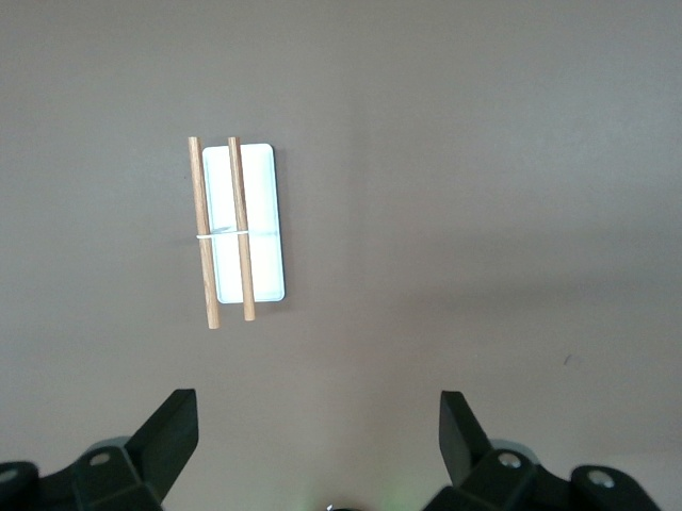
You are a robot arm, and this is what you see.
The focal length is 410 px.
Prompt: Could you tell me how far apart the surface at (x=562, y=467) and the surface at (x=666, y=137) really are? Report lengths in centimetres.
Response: 55.0 centimetres.

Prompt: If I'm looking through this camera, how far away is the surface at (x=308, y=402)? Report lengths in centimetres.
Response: 68.3 centimetres.

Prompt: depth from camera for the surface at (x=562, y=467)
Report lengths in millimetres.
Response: 689 millimetres.

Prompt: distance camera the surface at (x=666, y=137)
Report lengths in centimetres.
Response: 61.0 centimetres.

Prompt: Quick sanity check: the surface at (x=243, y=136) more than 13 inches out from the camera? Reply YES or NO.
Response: YES.

